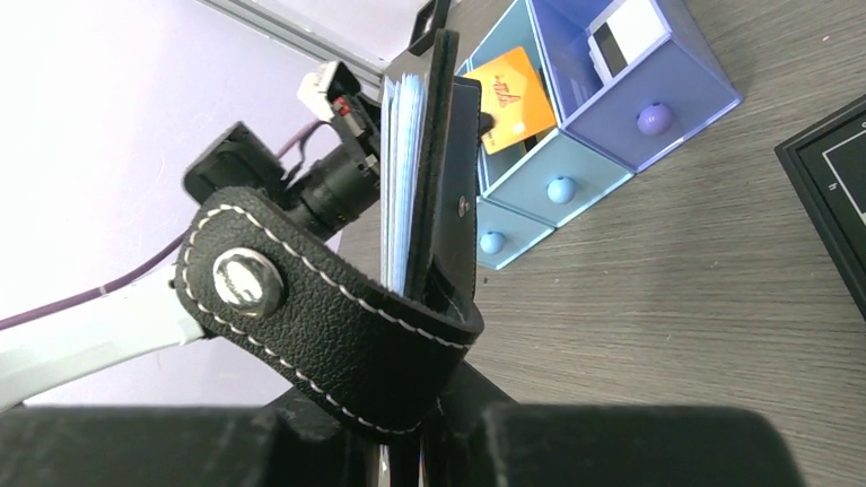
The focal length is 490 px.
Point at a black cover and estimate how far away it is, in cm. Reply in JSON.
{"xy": [367, 349], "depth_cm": 6.6}
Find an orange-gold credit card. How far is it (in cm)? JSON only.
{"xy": [516, 104], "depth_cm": 38.4}
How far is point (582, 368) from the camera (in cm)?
33.0
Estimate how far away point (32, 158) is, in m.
0.679
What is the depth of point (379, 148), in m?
0.377
